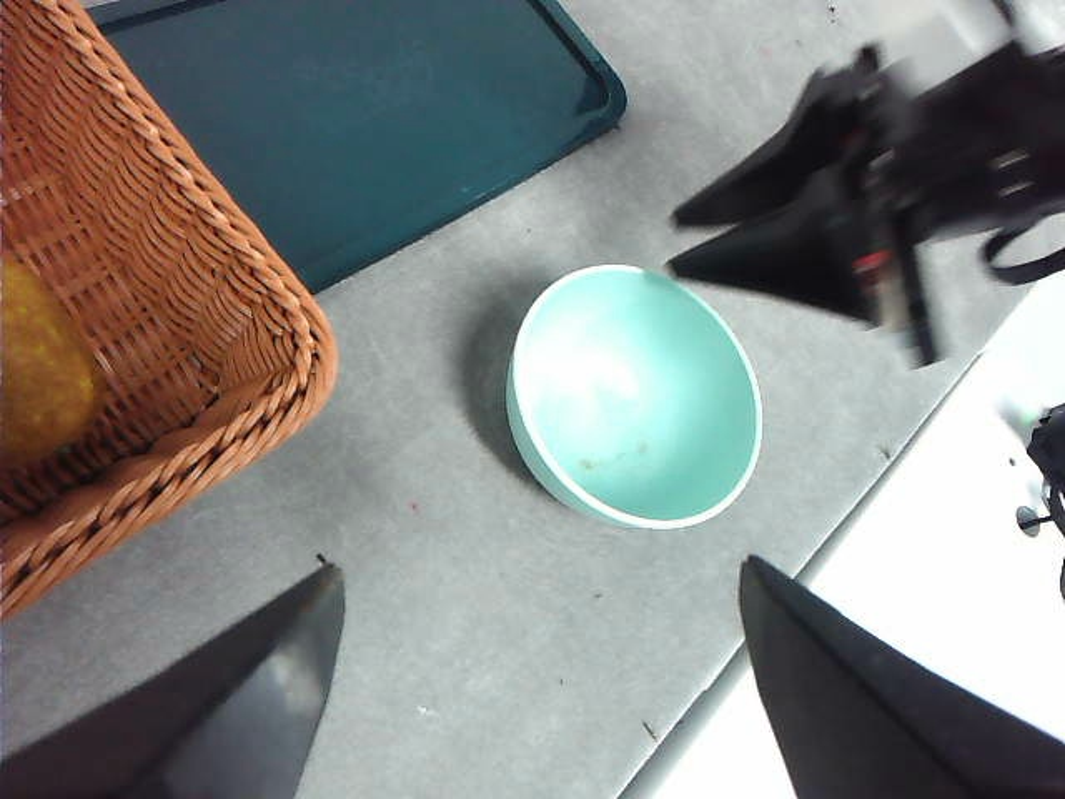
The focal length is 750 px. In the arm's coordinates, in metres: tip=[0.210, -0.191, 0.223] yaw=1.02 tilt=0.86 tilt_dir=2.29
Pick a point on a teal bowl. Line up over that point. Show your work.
Teal bowl: pixel (639, 401)
Going straight down, the gripper lands at: (380, 694)
Gap right in the picture ≈ 0.120 m
Gap up in the picture ≈ 0.143 m
Picture right, in the arm's axes = (cos(yaw), sin(yaw)) = (cos(1.02), sin(1.02)) = (0.523, 0.852)
Picture up, in the arm's axes = (-sin(yaw), cos(yaw)) = (-0.852, 0.523)
Move = gap right * picture right + gap up * picture up = 0.120 * (0.523, 0.852) + 0.143 * (-0.852, 0.523) = (-0.059, 0.177) m
Goal = tip + move = (0.210, -0.191) + (-0.059, 0.177) = (0.151, -0.014) m
Length of the move = sqrt((-0.059)^2 + 0.177^2) = 0.187 m
Lined up to begin with (within 0.02 m)? 0.187 >= 0.02, so no
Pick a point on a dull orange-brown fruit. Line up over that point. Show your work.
Dull orange-brown fruit: pixel (32, 373)
Going straight down, the gripper lands at: (380, 694)
Gap right in the picture ≈ -0.125 m
Gap up in the picture ≈ 0.087 m
Picture right, in the arm's axes = (cos(yaw), sin(yaw)) = (cos(1.02), sin(1.02)) = (0.523, 0.852)
Picture up, in the arm's axes = (-sin(yaw), cos(yaw)) = (-0.852, 0.523)
Move = gap right * picture right + gap up * picture up = -0.125 * (0.523, 0.852) + 0.087 * (-0.852, 0.523) = (-0.139, -0.061) m
Goal = tip + move = (0.210, -0.191) + (-0.139, -0.061) = (0.071, -0.252) m
Length of the move = sqrt((-0.139)^2 + (-0.061)^2) = 0.152 m
Lined up to begin with (within 0.02 m)? 0.152 >= 0.02, so no
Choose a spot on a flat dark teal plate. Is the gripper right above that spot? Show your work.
Flat dark teal plate: pixel (366, 117)
Going straight down, the gripper lands at: (380, 694)
Gap right in the picture ≈ -0.033 m
Gap up in the picture ≈ 0.268 m
Picture right, in the arm's axes = (cos(yaw), sin(yaw)) = (cos(1.02), sin(1.02)) = (0.523, 0.852)
Picture up, in the arm's axes = (-sin(yaw), cos(yaw)) = (-0.852, 0.523)
Move = gap right * picture right + gap up * picture up = -0.033 * (0.523, 0.852) + 0.268 * (-0.852, 0.523) = (-0.246, 0.112) m
Goal = tip + move = (0.210, -0.191) + (-0.246, 0.112) = (-0.036, -0.079) m
Length of the move = sqrt((-0.246)^2 + 0.112^2) = 0.270 m
Lined up (within 0.02 m)? 0.270 >= 0.02, so no
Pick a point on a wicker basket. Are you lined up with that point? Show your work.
Wicker basket: pixel (165, 285)
Going straight down, the gripper lands at: (380, 694)
Gap right in the picture ≈ -0.100 m
Gap up in the picture ≈ 0.144 m
Picture right, in the arm's axes = (cos(yaw), sin(yaw)) = (cos(1.02), sin(1.02)) = (0.523, 0.852)
Picture up, in the arm's axes = (-sin(yaw), cos(yaw)) = (-0.852, 0.523)
Move = gap right * picture right + gap up * picture up = -0.100 * (0.523, 0.852) + 0.144 * (-0.852, 0.523) = (-0.175, -0.010) m
Goal = tip + move = (0.210, -0.191) + (-0.175, -0.010) = (0.035, -0.201) m
Length of the move = sqrt((-0.175)^2 + (-0.010)^2) = 0.175 m
Lined up (within 0.02 m)? 0.175 >= 0.02, so no
